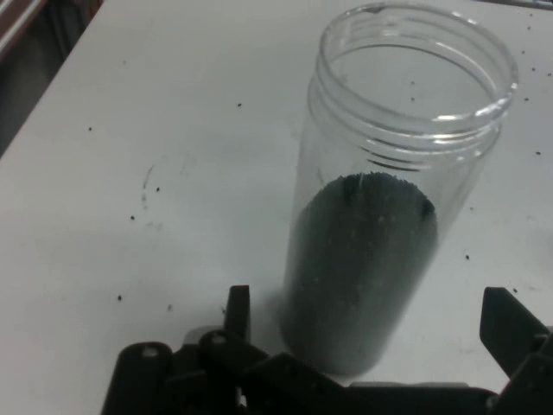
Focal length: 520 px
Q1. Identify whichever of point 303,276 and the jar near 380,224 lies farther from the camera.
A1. point 303,276

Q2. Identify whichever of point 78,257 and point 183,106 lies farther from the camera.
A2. point 183,106

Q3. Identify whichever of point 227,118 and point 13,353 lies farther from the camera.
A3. point 227,118

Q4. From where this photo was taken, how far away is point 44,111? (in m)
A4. 0.399

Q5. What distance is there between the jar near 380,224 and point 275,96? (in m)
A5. 0.266

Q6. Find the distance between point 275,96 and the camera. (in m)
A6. 0.427

